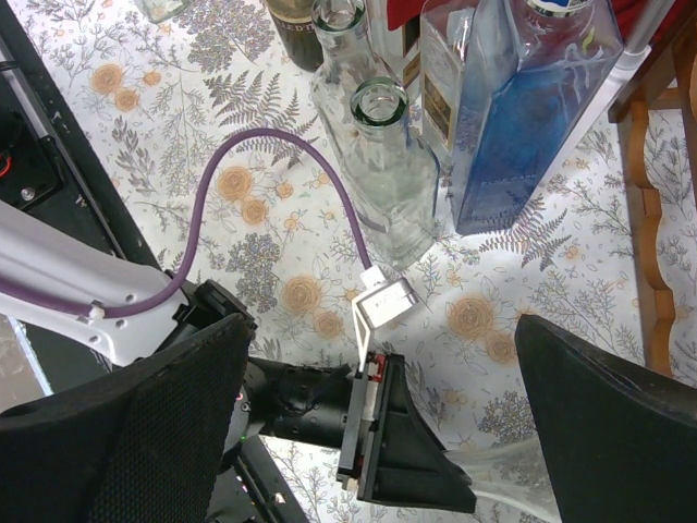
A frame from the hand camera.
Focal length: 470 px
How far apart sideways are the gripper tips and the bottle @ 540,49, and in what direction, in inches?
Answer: Right: 2.8 in.
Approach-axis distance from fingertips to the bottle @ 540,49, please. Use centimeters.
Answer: Around 13.4 cm.
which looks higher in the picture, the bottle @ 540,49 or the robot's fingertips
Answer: The bottle @ 540,49.
